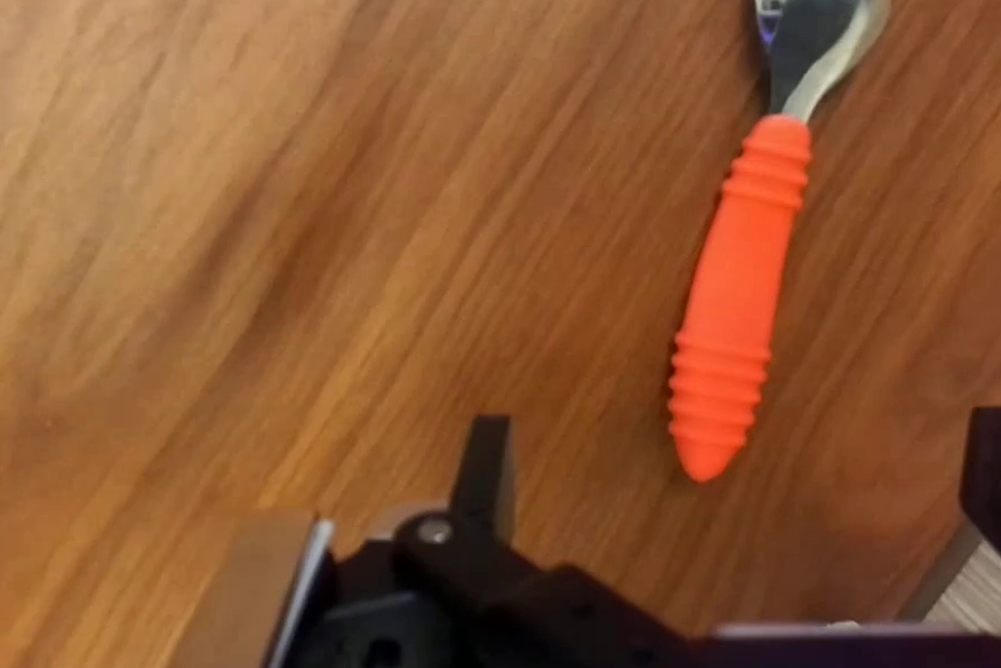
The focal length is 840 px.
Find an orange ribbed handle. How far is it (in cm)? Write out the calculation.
Pixel: (721, 358)
Edge pixels: (695, 479), (771, 115)
Span in pixels = sqrt((771 - 695)^2 + (479 - 115)^2) = 372 px
Real span: about 8.5 cm
Distance = focal length * real span / span in pixels = 840 * 8.5 / 372 = 19.2 cm
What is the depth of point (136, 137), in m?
0.170
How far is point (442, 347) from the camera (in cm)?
19.2
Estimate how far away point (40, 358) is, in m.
0.177
